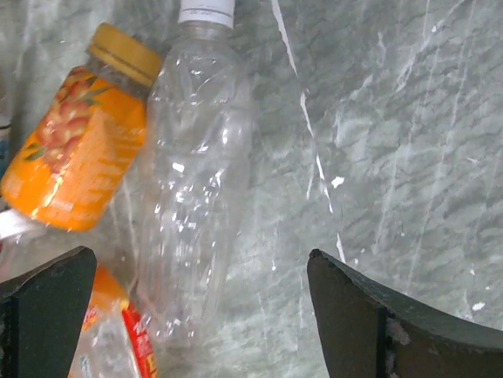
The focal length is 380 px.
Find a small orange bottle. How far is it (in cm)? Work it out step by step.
Pixel: (63, 176)
Edge pixels: (36, 220), (147, 48)
Size in pixels = √((147 - 36)² + (220 - 48)²) = 205 px
True size ≈ 11.3 cm
Distance from the camera = focal length × true size / size in pixels = 380 × 11.3 / 205 = 20.9 cm
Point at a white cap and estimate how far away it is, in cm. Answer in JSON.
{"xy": [14, 224], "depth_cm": 23.6}
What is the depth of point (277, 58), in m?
0.234
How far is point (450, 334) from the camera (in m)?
0.068
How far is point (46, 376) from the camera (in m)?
0.107
